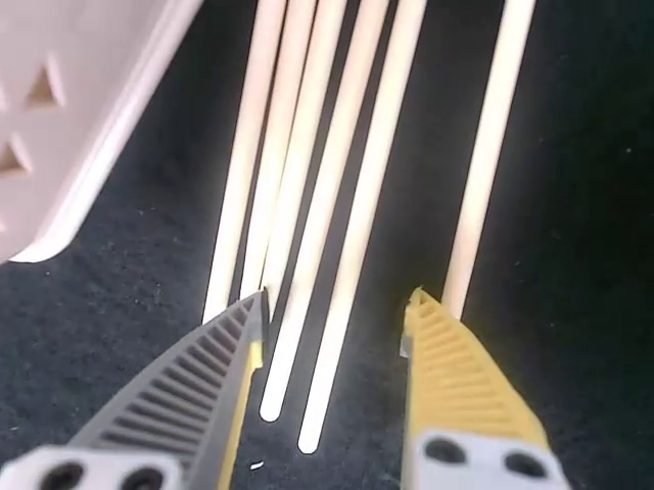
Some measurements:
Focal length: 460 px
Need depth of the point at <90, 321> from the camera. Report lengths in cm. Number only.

14.2

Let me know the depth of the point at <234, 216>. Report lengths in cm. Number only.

12.8

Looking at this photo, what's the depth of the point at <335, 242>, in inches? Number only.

5.0

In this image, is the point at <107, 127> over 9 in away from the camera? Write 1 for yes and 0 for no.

0

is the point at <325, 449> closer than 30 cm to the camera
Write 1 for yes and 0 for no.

1

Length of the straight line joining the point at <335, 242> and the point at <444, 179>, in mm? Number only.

33

